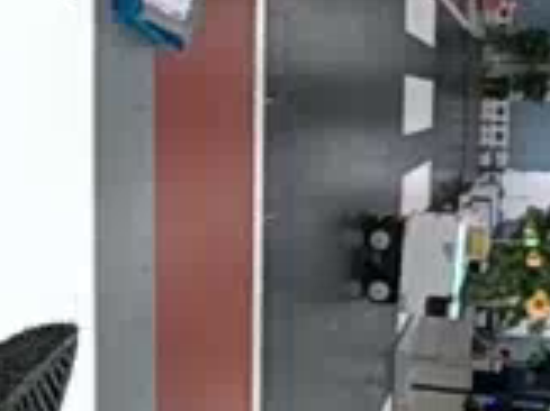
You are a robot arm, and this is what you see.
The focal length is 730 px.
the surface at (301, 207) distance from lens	3.8 m.
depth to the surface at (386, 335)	6.4 m.
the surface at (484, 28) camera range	14.1 m.
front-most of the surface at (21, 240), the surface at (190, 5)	The surface at (21, 240).
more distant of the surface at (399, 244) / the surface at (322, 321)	The surface at (399, 244).
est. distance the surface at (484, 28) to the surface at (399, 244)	10.1 m.
